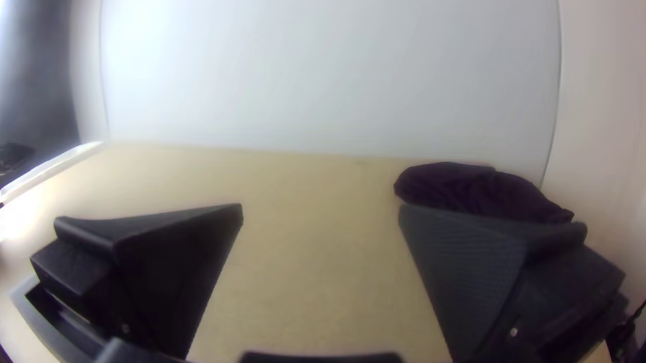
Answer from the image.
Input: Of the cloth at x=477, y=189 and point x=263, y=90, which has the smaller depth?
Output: The cloth at x=477, y=189 is the nearer one.
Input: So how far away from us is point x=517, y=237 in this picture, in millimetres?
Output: Maybe 46 mm.
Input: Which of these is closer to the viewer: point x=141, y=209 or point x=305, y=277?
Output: Point x=305, y=277 is nearer the lens.
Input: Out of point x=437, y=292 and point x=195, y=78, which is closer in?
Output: It looks like point x=437, y=292 is nearer.
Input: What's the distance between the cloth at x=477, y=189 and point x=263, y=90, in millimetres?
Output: 599 mm
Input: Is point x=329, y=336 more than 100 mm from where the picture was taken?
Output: Yes
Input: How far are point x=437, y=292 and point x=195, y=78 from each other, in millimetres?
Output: roughly 864 mm
